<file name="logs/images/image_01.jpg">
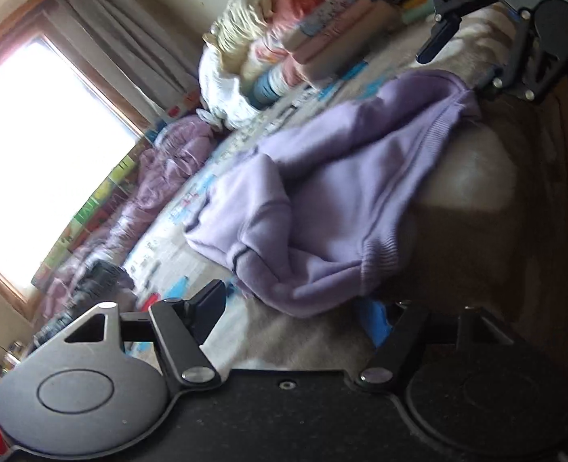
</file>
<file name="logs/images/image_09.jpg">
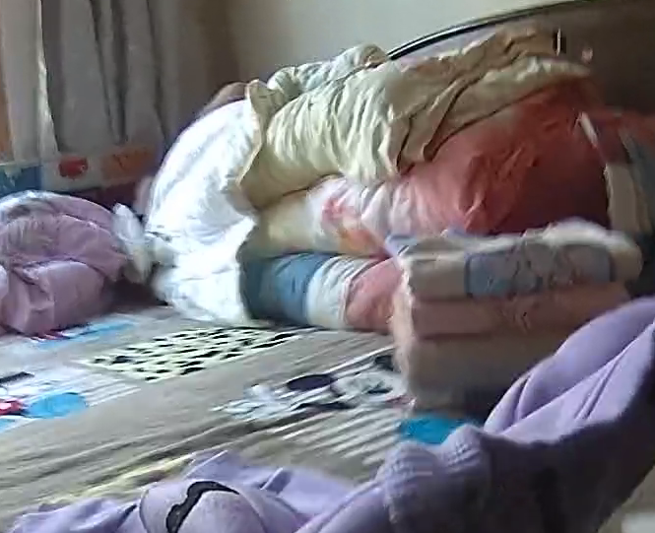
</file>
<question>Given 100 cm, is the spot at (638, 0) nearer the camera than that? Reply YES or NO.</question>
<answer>NO</answer>
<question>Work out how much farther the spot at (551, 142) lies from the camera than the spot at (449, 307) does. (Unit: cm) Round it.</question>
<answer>35 cm</answer>
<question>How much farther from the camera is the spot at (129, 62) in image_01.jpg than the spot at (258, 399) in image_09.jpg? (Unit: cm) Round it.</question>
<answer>83 cm</answer>
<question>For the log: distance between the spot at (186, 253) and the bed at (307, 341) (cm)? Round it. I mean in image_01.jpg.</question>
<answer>34 cm</answer>
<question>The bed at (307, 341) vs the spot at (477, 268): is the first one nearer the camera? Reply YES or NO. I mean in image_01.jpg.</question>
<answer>NO</answer>
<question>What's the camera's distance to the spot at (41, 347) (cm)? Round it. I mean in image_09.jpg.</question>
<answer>128 cm</answer>
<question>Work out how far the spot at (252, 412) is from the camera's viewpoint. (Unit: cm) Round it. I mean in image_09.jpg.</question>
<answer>72 cm</answer>
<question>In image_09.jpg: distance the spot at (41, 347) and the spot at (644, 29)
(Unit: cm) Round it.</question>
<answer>126 cm</answer>
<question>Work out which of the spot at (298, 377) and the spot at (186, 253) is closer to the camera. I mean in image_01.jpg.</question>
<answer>the spot at (298, 377)</answer>
